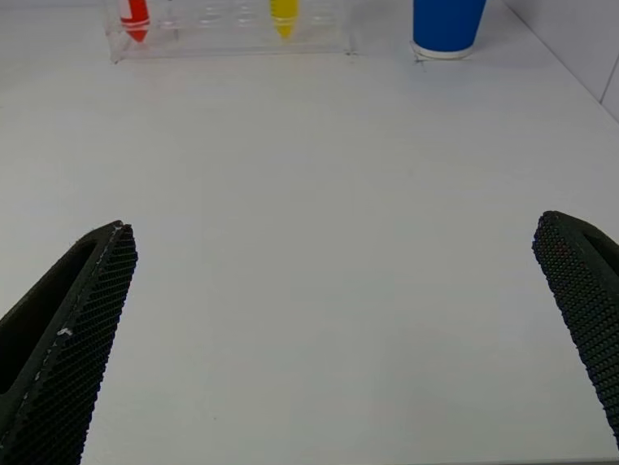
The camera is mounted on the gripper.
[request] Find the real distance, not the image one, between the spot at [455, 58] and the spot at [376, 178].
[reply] roughly 21.5 cm
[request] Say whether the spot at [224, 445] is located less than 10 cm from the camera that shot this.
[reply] no
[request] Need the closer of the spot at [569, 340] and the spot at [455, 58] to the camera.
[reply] The spot at [569, 340] is nearer.
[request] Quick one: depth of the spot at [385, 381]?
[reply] The depth is 24.1 cm.
